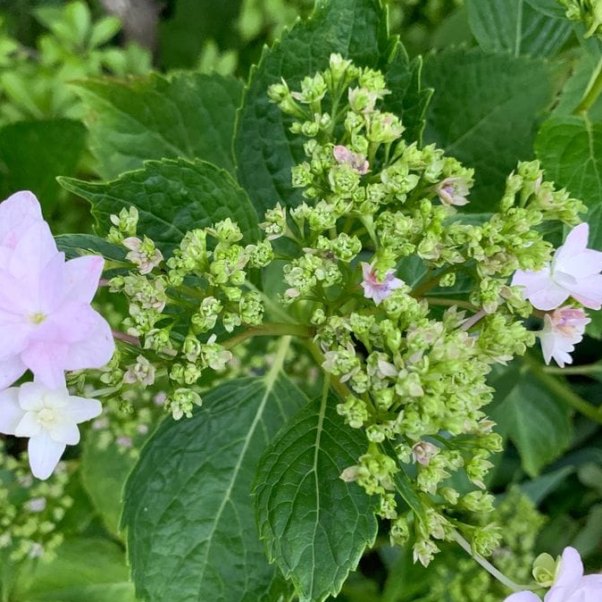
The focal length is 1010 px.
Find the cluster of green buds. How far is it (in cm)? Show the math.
Location: (401, 298)
Opposite edges: (358, 67), (478, 552)
Span in the image = √((478 - 358)² + (552 - 67)²) = 500 px
Physical span ≈ 11.7 cm
Depth = focal length · physical span / span in the image = 1010 · 11.7 / 500 = 23.6 cm
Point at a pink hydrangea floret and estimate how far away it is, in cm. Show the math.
Location: (31, 312)
Opposite edges: (20, 237), (45, 384)
Span in the image = √((45 - 20)² + (384 - 237)²) = 149 px
Physical span ≈ 3.1 cm
Depth = focal length · physical span / span in the image = 1010 · 3.1 / 149 = 21.0 cm
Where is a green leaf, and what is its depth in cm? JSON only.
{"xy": [206, 517], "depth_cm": 28.4}
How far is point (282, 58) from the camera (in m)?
0.28
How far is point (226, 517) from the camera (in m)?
0.29
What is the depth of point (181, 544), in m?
0.28
